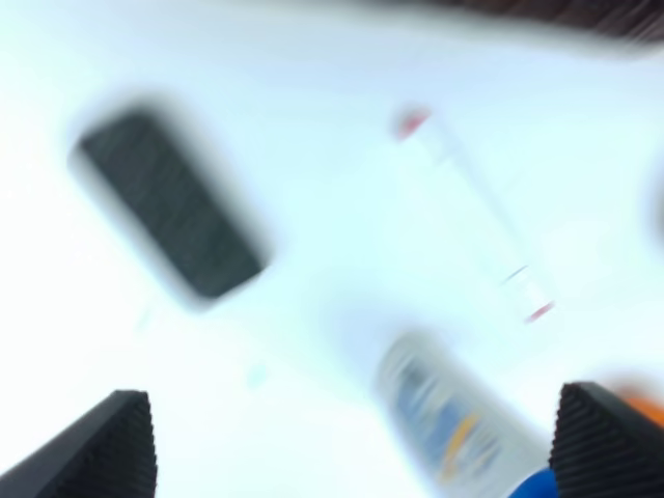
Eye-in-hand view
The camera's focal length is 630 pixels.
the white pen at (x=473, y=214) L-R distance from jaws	7.8cm to the right.
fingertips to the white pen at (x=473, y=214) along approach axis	24.7cm.
